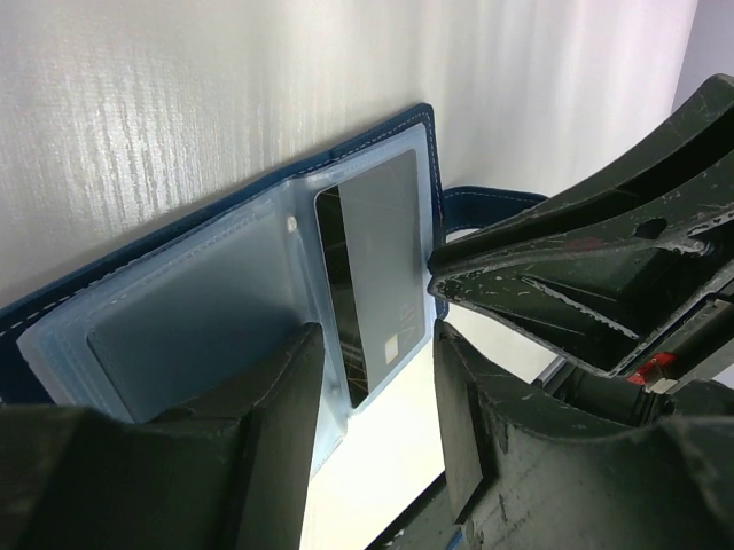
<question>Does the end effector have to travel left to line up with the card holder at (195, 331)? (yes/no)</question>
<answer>yes</answer>
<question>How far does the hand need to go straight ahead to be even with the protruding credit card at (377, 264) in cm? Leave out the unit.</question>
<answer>2.6</answer>
